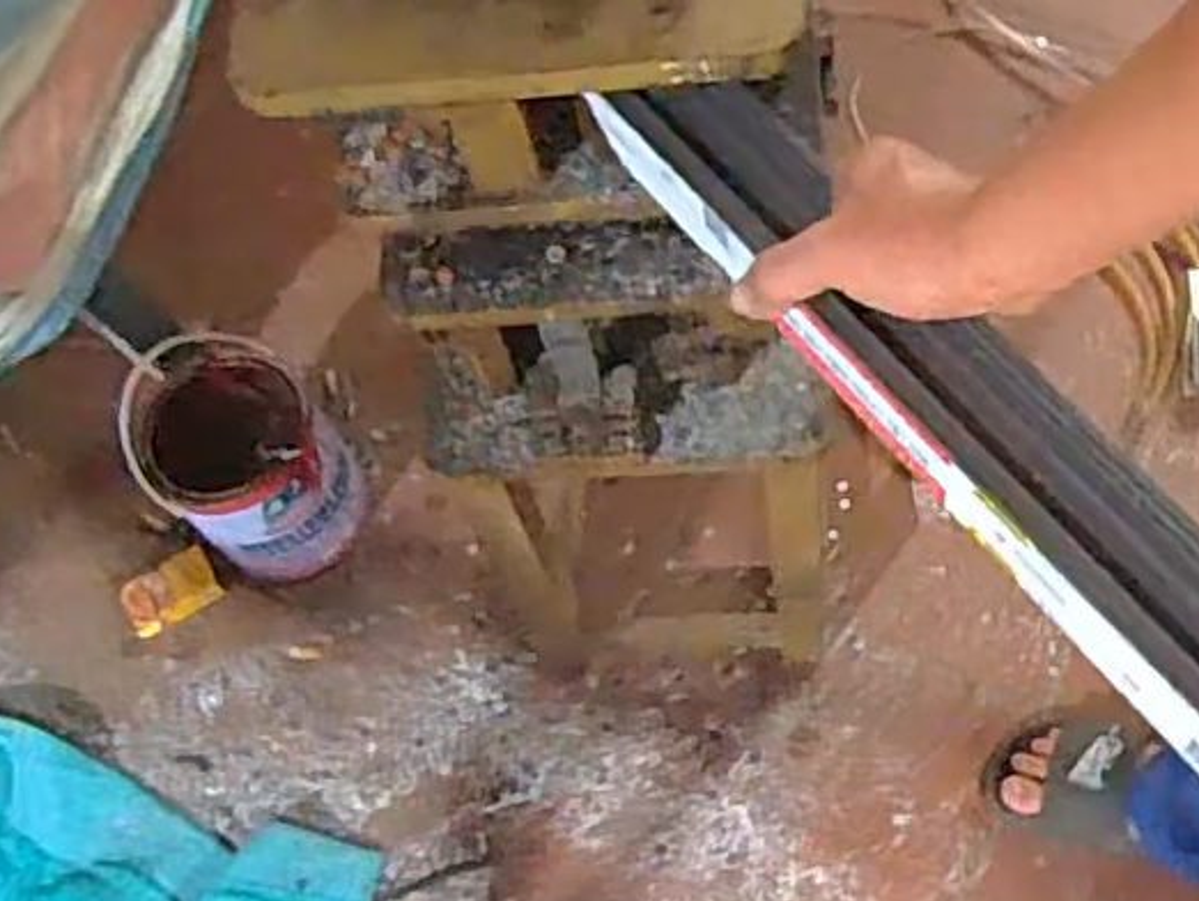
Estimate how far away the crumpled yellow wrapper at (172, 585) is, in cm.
133.9
